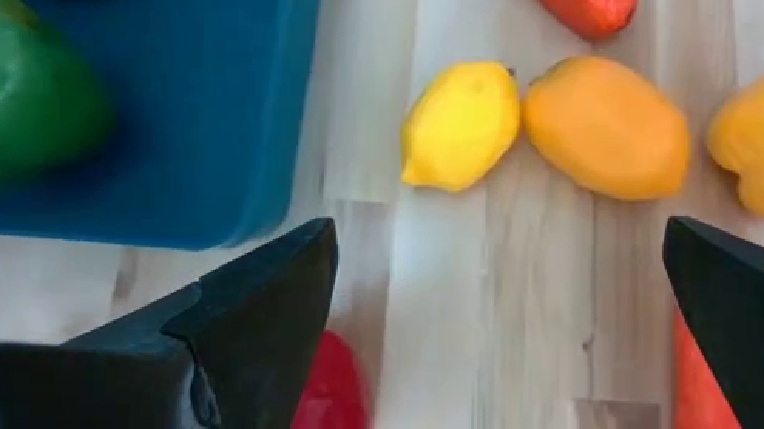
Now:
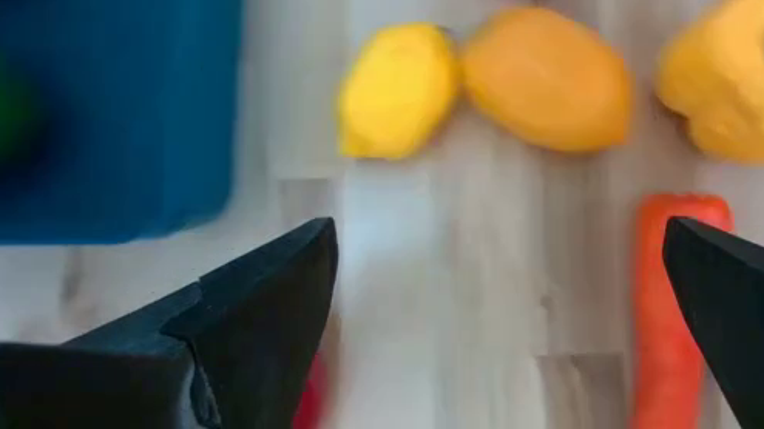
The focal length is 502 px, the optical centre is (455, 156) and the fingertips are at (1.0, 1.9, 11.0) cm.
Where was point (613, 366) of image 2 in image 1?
[649, 417]
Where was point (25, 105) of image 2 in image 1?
[105, 107]
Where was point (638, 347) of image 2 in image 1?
[677, 400]
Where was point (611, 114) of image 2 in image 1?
[668, 167]
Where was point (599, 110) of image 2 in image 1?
[657, 161]
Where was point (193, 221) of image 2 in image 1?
[256, 234]
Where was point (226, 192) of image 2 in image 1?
[286, 208]
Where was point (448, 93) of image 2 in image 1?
[509, 131]
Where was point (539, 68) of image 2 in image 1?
[602, 115]
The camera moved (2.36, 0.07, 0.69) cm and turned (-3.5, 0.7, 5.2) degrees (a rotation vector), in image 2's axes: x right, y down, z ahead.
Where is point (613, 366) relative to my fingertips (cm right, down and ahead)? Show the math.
Same point in image 1: (649, 417)
Lens distortion: small
Without the rotation = (649, 417) rotated by (3.5, -0.7, -5.2) degrees = (657, 361)
Parallax in x = 657 - 613 = 44 px
Pixels from centre = 657 - 455 = 202 px
Depth = (focal length * move right - pixels from centre * move ahead) / parallax = (502 * 2.36 - 202 * 0.69) / 44 = (1184.72 - 139.38) / 44 = 1045.34 / 44 = 23.8 cm
Right of the camera = (x - centre x) * depth / focal length = (613 - 455) * 23.8 / 502 = 7.5 cm
Down from the camera = (y - centre y) * depth / focal length = (366 - 156) * 23.8 / 502 = 10.0 cm
Offset = (right, down, depth) - fingertips = (7.5, 10.0, 23.8) - (1.0, 1.9, 11.0) = (6.5, 8.1, 12.8) cm
If I closed now, would that point be between the fingertips? no
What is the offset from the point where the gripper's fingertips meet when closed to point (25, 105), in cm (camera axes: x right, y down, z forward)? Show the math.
Same point in image 1: (105, 107)
Lens distortion: small
Without the rotation = (105, 107) rotated by (3.5, -0.7, -5.2) degrees = (89, 108)
Parallax in x = 89 - 25 = 64 px
Pixels from centre = 89 - 455 = -366 px
Depth = (focal length * move right - pixels from centre * move ahead) / parallax = (502 * 2.36 - (-366) * 0.69) / 64 = (1184.72 - (-252.54)) / 64 = 1437.26 / 64 = 22.5 cm
Right of the camera ≈ -19.6 cm
Down from the camera ≈ -2.3 cm
Offset = (right, down, depth) - fingertips = (-19.6, -2.3, 22.5) - (1.0, 1.9, 11.0) = (-20.6, -4.2, 11.5) cm
If I closed now, would that point be between the fingertips? no
